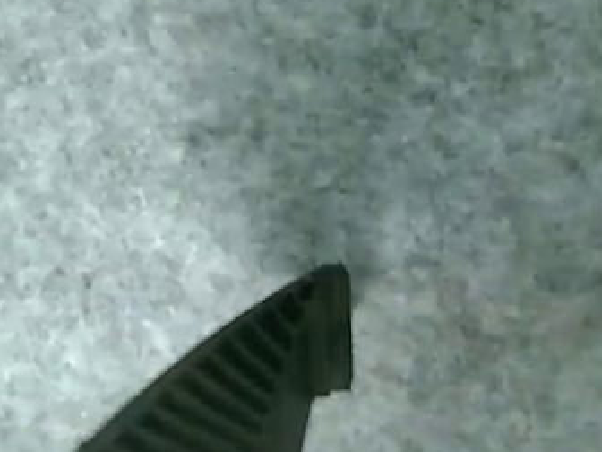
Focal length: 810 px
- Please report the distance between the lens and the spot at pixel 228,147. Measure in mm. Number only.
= 117
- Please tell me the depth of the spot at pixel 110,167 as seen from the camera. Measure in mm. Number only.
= 120
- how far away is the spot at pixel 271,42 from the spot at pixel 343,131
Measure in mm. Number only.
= 16
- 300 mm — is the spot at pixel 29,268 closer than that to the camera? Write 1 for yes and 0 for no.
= 1
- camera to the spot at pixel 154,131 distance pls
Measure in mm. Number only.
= 117
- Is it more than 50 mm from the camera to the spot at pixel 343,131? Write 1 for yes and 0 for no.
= 1
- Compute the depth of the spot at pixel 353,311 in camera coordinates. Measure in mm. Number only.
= 127
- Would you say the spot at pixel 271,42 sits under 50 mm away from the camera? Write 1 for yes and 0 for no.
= 0
